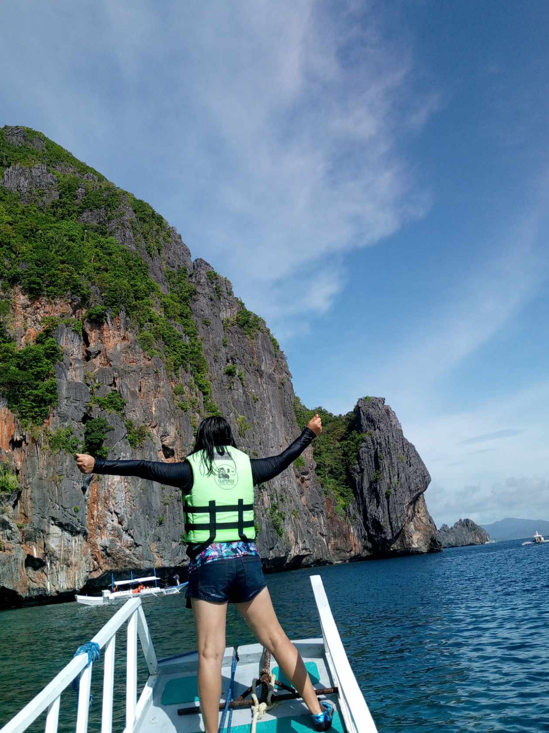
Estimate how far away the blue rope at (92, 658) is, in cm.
295.7
